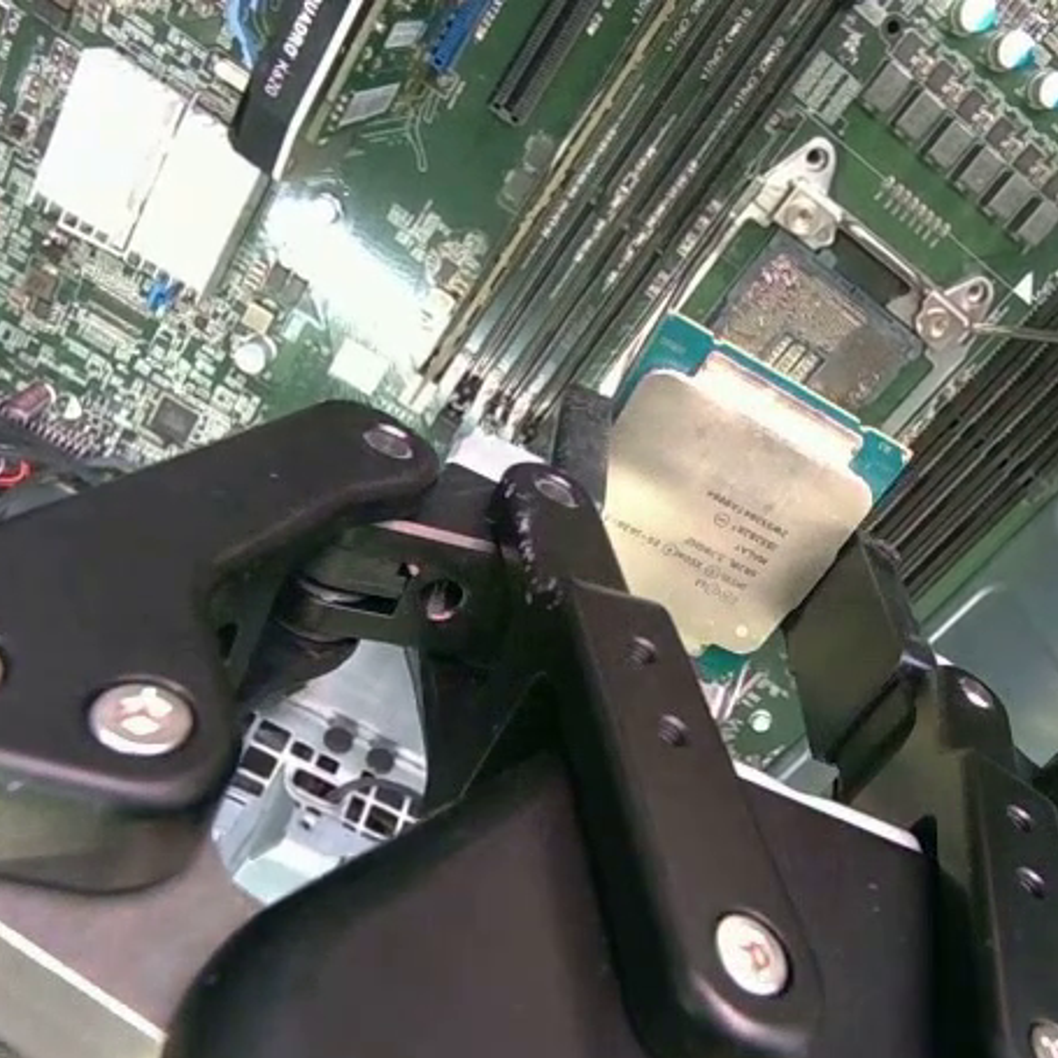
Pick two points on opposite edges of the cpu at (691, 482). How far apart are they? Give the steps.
True span ≈ 4.2 cm
Edge pixels: (610, 433), (829, 566)
Apparent span = √((829 - 610)² + (566 - 433)²) = 256 px
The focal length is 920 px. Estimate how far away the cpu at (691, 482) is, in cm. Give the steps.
Depth = focal length × true span / apparent span = 920 × 4.2 / 256 = 15.1 cm
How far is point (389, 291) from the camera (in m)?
0.24
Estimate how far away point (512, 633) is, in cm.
9.8
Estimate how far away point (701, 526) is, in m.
0.15
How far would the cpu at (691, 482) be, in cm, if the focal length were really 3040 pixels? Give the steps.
Depth = focal length × true span / apparent span = 3040 × 4.2 / 256 = 49.9 cm
